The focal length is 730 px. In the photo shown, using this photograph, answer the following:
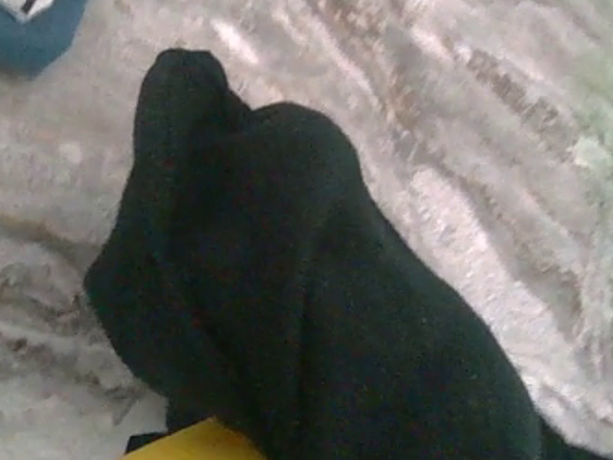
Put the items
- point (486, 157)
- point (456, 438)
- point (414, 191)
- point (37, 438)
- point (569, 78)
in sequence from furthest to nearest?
point (569, 78) → point (486, 157) → point (414, 191) → point (37, 438) → point (456, 438)

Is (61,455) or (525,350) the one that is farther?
(525,350)

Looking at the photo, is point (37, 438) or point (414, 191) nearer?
point (37, 438)

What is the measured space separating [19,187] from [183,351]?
248mm

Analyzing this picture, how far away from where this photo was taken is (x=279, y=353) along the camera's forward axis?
0.072 metres

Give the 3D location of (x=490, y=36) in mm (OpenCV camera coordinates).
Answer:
(134, -142, 519)

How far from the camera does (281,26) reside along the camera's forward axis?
40.3cm

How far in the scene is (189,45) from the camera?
36.3cm

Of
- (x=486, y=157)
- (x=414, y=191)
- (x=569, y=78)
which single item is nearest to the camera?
(x=414, y=191)

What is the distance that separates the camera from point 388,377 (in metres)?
0.072

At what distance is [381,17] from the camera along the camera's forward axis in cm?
45.5

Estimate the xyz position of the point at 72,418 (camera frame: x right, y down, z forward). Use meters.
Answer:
(-0.093, 0.074, 0.293)

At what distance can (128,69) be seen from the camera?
13.40 inches

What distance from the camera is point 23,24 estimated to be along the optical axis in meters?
0.278

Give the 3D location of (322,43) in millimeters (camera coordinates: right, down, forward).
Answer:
(9, -109, 418)

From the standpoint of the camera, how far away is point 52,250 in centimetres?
30.2

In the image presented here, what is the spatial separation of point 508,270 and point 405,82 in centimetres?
13.8

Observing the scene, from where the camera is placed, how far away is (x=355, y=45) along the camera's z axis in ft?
1.427

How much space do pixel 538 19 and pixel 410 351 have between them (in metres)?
0.549

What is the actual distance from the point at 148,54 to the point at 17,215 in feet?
0.340

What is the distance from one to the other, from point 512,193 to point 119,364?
296 millimetres

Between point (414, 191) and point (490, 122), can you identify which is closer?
point (414, 191)
